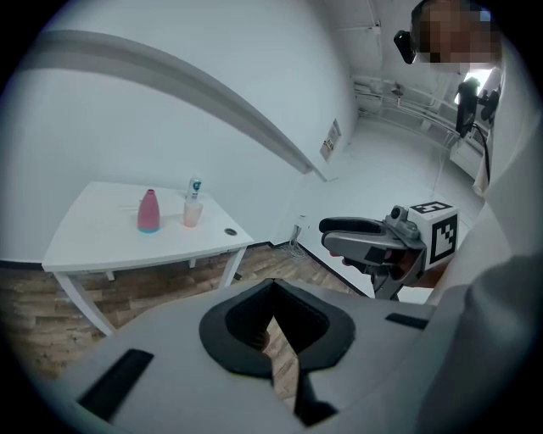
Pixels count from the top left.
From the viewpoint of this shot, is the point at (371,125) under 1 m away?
no
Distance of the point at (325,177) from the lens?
approximately 2.14 m
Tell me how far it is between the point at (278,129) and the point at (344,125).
approximately 1.57 m
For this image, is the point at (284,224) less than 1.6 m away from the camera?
no
